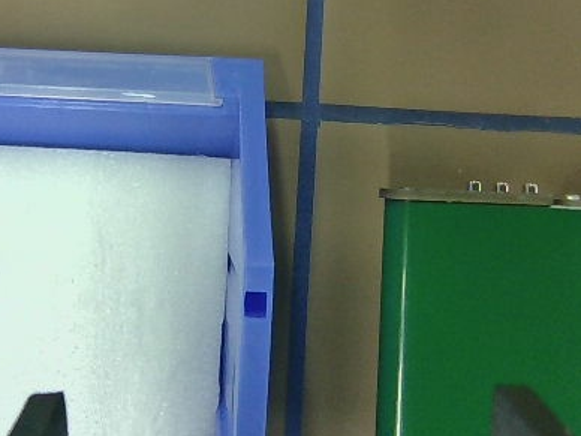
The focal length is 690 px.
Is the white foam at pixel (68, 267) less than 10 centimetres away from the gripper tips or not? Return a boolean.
False

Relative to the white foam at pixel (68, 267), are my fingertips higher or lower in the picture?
Lower

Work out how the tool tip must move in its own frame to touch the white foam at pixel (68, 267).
Left by 9.6 centimetres / down by 2.6 centimetres / forward by 21.1 centimetres

